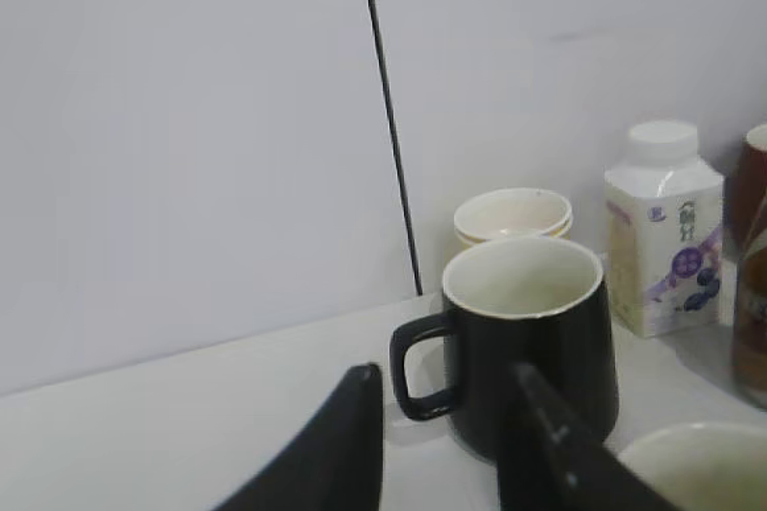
the black mug near x=523, y=299 L-R distance from jaws (m; count right as positive) ... 0.051
the black mug near x=523, y=299 forward distance from tips along the approach axis (m) ... 0.220
